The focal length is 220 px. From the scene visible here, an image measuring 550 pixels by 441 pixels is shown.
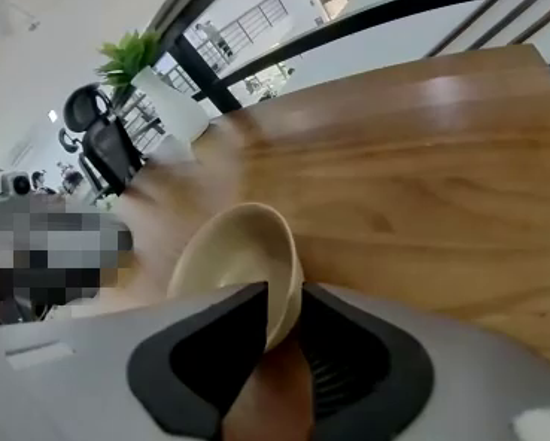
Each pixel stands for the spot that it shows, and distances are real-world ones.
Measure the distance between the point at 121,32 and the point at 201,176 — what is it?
5500 mm

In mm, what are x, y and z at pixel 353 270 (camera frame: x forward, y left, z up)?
(150, -53, -35)

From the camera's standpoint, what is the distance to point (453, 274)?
110 millimetres

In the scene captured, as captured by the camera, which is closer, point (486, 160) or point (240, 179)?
point (486, 160)

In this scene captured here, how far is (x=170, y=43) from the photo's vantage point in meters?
0.445

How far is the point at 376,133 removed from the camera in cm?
19.5

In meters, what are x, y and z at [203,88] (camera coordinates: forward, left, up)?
(0.563, 0.213, 0.371)

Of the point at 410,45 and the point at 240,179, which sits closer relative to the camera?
the point at 240,179

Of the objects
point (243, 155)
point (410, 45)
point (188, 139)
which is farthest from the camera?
point (410, 45)

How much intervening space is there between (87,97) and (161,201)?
793 mm

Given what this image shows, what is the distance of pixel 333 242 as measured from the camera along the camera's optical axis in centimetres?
17.0

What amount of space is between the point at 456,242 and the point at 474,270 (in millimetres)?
20

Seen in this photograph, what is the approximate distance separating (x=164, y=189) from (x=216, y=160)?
158mm

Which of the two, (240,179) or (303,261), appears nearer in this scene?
(303,261)

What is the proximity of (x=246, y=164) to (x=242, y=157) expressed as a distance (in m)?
0.028

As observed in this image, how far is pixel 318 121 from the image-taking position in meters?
0.260

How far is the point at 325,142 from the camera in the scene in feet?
0.764

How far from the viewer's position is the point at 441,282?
11.3 cm

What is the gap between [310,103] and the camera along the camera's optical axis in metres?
0.294

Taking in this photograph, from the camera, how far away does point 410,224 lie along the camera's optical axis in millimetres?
140

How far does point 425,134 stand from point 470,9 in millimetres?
1800

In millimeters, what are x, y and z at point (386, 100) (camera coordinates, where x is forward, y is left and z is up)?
(207, -124, 128)

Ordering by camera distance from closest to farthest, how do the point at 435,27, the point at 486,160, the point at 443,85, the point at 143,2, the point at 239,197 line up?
the point at 486,160 < the point at 443,85 < the point at 239,197 < the point at 435,27 < the point at 143,2
